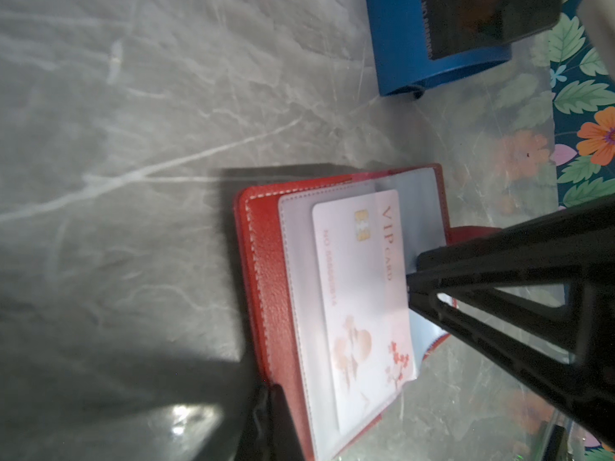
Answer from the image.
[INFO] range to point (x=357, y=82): 5.5 in
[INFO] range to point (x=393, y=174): 5.6 in
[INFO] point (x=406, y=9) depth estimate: 5.6 in
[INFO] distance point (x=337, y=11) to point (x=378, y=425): 7.2 in
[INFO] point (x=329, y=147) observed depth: 4.8 in
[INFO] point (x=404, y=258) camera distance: 5.6 in
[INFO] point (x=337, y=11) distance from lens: 5.2 in
